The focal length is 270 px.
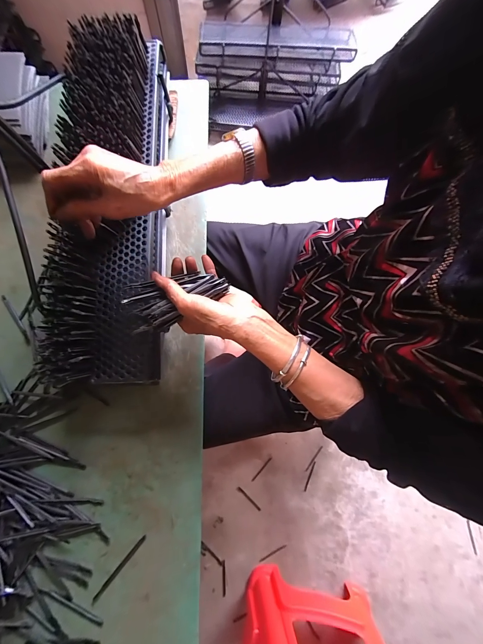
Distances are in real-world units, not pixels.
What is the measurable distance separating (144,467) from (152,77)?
66.2cm

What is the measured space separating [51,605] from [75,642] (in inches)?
2.20

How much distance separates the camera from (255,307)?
31.4cm

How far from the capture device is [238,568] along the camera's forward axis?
2.943 ft

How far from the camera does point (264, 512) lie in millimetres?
947

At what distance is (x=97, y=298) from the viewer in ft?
1.236

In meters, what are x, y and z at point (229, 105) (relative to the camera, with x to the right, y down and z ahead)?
(-0.064, -1.064, 1.275)

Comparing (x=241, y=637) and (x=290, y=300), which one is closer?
(x=290, y=300)

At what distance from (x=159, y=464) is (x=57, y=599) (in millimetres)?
215

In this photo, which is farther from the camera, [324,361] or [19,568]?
[19,568]

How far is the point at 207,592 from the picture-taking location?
878mm

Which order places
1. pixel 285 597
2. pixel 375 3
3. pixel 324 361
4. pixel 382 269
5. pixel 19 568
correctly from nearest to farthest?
pixel 382 269
pixel 324 361
pixel 19 568
pixel 285 597
pixel 375 3

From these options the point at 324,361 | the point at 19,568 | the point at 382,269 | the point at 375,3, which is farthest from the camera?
the point at 375,3

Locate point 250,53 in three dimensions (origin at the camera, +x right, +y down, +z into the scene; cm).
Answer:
(3.2, -112.7, 109.0)

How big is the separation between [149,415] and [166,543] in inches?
7.08

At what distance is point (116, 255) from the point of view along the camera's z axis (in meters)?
0.386

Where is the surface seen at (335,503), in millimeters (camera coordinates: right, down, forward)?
(326, 634, 966)

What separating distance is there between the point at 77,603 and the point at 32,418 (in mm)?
265

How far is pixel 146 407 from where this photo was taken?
0.431 meters

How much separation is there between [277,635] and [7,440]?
86.3cm

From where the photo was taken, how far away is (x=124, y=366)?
36.7cm

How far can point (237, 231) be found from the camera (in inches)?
22.06
